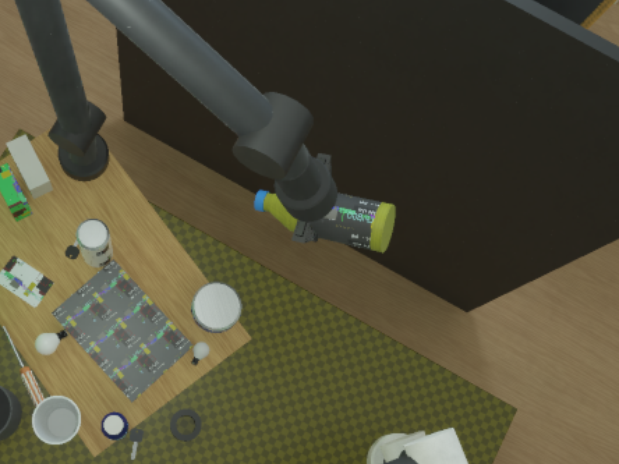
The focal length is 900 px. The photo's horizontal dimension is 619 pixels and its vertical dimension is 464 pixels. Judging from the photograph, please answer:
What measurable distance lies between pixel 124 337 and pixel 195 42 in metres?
0.70

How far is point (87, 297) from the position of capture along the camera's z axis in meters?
1.50

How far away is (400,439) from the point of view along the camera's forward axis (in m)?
1.43

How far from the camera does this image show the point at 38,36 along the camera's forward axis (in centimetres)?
108.7

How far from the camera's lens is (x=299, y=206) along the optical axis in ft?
3.75

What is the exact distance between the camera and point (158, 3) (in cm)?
91.8

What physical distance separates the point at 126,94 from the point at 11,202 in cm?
76.7

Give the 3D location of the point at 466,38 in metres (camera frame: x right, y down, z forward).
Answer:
(0.222, -0.276, 1.306)

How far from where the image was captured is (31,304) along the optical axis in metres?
1.49

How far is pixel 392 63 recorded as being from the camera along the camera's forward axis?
1459 mm

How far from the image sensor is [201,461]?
1481mm

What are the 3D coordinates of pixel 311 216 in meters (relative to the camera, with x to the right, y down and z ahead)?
(0.002, -0.020, 1.169)

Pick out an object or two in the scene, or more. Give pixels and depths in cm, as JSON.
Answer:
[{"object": "bulb", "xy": [49, 342], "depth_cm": 145.1}, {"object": "cup", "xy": [56, 420], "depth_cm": 145.1}, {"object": "can", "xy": [216, 307], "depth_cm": 151.3}]
